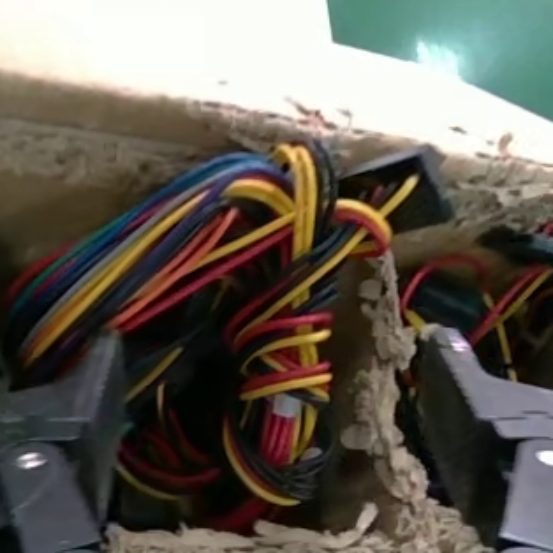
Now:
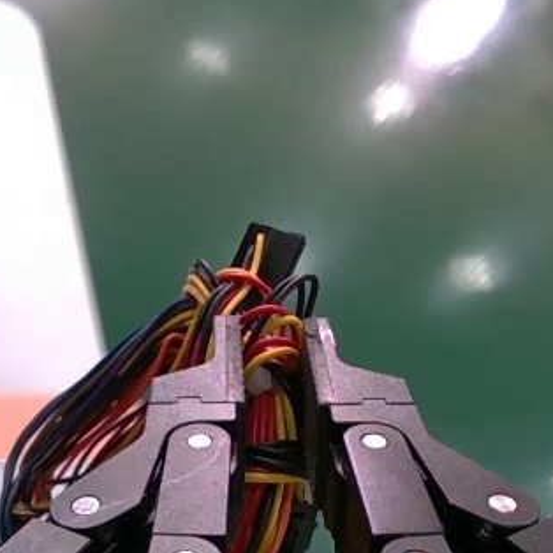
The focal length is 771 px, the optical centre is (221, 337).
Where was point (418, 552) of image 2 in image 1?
on the gripper
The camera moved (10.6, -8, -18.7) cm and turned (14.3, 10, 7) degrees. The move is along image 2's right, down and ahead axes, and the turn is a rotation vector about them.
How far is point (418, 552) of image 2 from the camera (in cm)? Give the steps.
In image 1: it moves with the camera, so can't triangulate
Depth ~ 9.1 cm
